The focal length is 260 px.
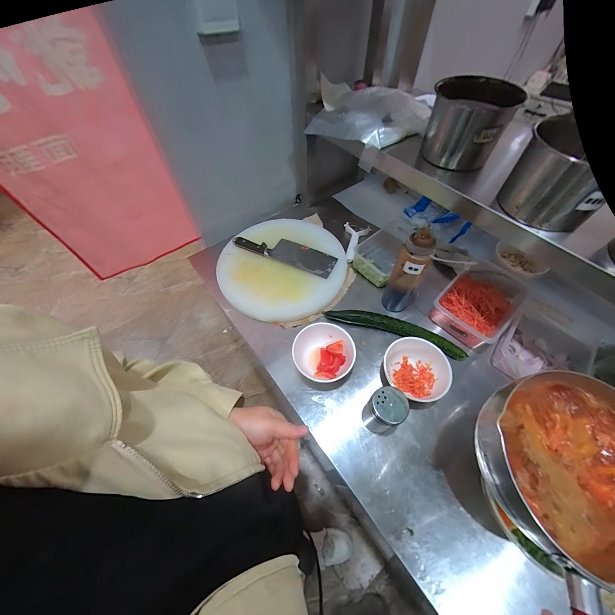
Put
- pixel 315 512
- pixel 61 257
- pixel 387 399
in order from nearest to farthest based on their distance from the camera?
pixel 387 399
pixel 315 512
pixel 61 257

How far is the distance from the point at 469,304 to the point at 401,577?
1.131 meters

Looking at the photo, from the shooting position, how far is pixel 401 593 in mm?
1002

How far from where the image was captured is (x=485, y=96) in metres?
0.520

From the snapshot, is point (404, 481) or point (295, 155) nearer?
point (404, 481)

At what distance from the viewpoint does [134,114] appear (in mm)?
630

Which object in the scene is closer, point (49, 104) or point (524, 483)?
point (524, 483)

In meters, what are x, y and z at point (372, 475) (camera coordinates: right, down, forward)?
(0.125, 0.320, 0.495)

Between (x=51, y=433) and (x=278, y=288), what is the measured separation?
1.918 ft

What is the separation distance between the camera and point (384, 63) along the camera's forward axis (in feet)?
2.459

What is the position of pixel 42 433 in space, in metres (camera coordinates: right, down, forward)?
(-0.142, 0.067, 0.138)

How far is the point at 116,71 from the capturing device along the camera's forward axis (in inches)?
23.57

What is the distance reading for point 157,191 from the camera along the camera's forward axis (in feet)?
2.530

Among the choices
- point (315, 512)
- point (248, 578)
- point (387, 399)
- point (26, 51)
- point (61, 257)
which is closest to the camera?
point (248, 578)

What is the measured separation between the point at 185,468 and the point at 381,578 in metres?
1.295

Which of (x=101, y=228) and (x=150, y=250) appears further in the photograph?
(x=150, y=250)

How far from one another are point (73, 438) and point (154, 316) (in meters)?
1.819

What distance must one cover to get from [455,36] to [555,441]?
1231 mm

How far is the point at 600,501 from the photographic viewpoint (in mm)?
306

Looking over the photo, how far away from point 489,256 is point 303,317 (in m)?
0.604

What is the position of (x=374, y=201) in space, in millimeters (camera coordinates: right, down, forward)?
(257, -404, 986)

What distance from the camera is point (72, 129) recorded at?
0.595 m

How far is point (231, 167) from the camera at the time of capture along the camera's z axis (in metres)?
1.068
